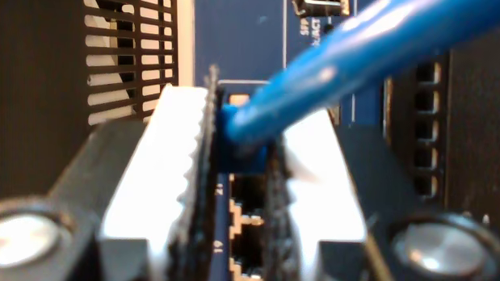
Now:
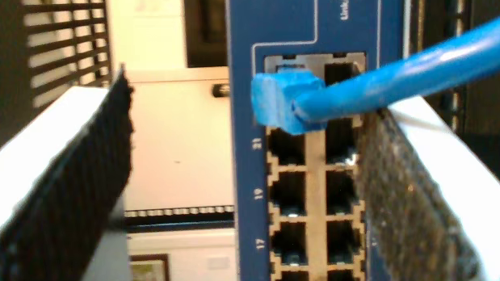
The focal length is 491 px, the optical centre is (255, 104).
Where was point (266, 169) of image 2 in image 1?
[228, 219]
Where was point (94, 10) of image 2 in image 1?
[165, 56]
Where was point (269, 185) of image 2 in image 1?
[231, 238]
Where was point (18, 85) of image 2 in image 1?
[74, 121]
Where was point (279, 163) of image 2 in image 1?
[242, 213]
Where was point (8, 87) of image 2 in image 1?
[63, 122]
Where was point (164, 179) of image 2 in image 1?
hidden
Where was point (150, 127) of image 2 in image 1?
hidden
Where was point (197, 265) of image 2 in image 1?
out of view
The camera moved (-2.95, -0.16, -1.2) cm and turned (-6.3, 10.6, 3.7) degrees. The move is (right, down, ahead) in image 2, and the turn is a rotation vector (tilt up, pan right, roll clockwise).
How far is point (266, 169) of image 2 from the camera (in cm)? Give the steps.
Match in image 1: (228, 219)
Lens distortion: small
Corrected for the turn = (228, 219) rotated by (6.3, -10.6, -3.7) degrees = (142, 170)
Shift in x = 142 - 266 = -124 px
Pixels from centre = 142 - 255 = -113 px
Depth = (focal length * move right - pixels from centre * move ahead) / shift = (491 * (-2.95) - (-113) * (-1.2)) / (-124) = (-1448.45 - 135.6) / (-124) = -1584.05 / (-124) = 12.8 cm
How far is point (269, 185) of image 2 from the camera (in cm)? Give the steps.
Match in image 1: (231, 238)
Lens distortion: small
Corrected for the turn = (231, 238) rotated by (6.3, -10.6, -3.7) degrees = (147, 188)
Shift in x = 147 - 269 = -122 px
Pixels from centre = 147 - 255 = -108 px
Depth = (focal length * move right - pixels from centre * move ahead) / shift = (491 * (-2.95) - (-108) * (-1.2)) / (-122) = (-1448.45 - 129.6) / (-122) = -1578.05 / (-122) = 12.9 cm
